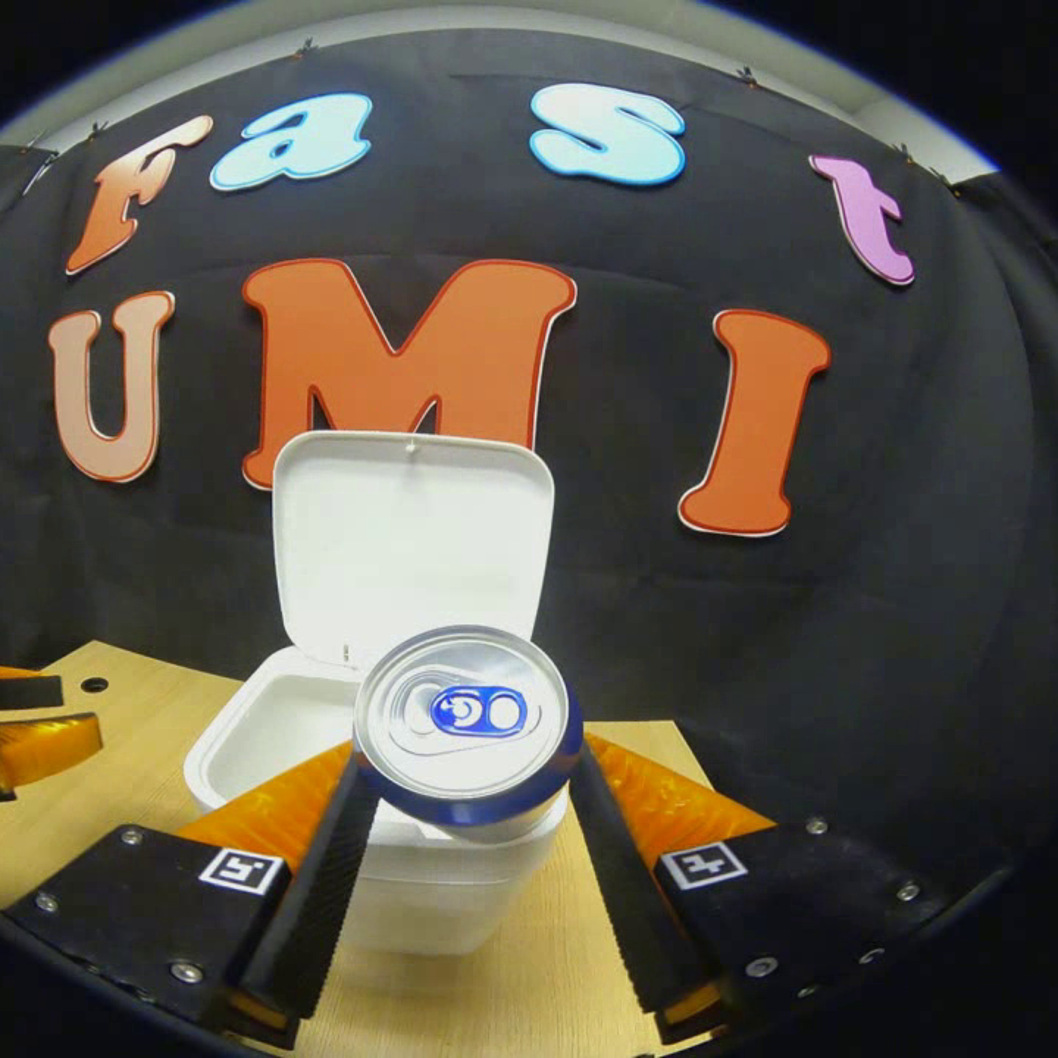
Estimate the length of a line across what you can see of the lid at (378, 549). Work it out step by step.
Actual size ~ 18.8 cm
Edge pixels: (275, 549), (547, 549)
Size in pixels = 547 - 275 = 272 px
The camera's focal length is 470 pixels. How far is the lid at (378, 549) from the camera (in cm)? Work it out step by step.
Depth = focal length * actual size / size in pixels = 470 * 18.8 / 272 = 32.5 cm
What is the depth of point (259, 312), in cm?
41.7
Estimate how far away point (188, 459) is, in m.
0.504
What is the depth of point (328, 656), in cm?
33.9
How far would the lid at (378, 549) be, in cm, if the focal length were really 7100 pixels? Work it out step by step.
Depth = focal length * actual size / size in pixels = 7100 * 18.8 / 272 = 490.7 cm
